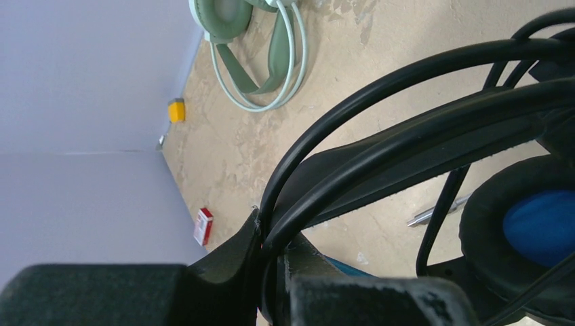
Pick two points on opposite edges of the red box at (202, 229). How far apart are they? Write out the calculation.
Physical span ≈ 8.2 cm
Edge pixels: (199, 243), (207, 208)
Span in pixels = √((207 - 199)² + (243 - 208)²) = 36 px
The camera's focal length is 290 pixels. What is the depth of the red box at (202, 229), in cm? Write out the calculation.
Depth = focal length × physical span / span in pixels = 290 × 8.2 / 36 = 66.1 cm
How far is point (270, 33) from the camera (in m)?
0.458
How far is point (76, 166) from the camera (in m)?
0.674
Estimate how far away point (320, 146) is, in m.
0.408
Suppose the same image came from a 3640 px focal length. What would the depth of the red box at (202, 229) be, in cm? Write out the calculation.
Depth = focal length × physical span / span in pixels = 3640 × 8.2 / 36 = 829.1 cm
